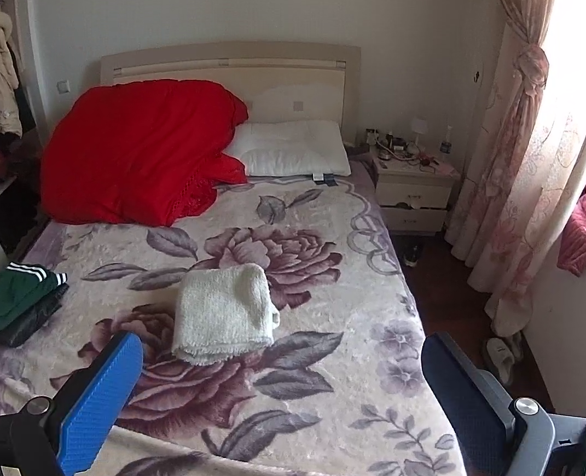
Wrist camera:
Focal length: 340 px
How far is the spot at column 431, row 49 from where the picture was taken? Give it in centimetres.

Maybe 161.6 cm.

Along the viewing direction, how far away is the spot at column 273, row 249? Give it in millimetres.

The spot at column 273, row 249 sits about 1209 mm away.

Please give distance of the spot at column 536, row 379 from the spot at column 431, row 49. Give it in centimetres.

Looks like 182.9 cm.

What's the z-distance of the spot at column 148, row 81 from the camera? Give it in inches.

Looks like 59.5 in.

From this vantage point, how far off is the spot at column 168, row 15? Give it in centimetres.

Roughly 147.5 cm from the viewpoint.

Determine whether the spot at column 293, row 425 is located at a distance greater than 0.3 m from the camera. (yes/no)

yes

